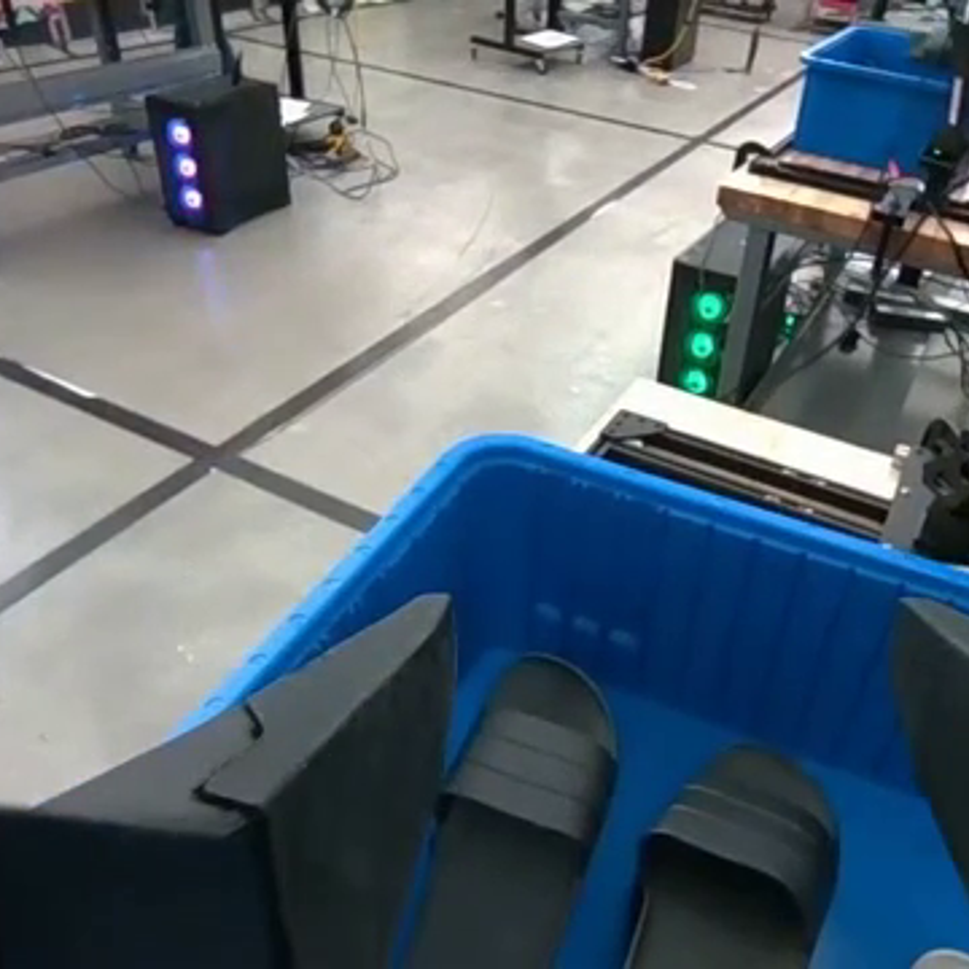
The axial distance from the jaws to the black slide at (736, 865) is 0.27 meters.
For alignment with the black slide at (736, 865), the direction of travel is right.
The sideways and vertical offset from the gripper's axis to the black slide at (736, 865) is 0.05 meters to the right and 0.29 meters down.
